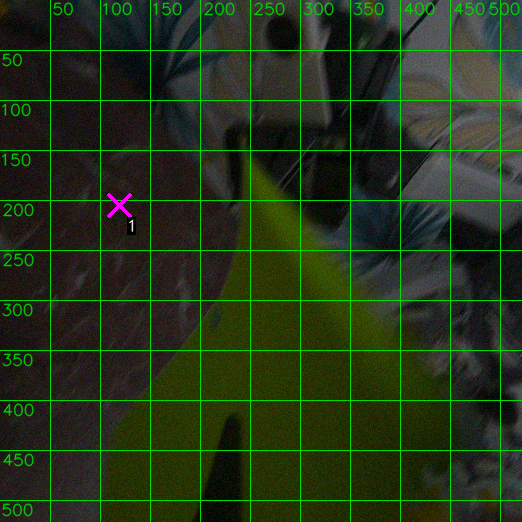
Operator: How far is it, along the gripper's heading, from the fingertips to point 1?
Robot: 33.6 cm
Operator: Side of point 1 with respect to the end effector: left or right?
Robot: Left
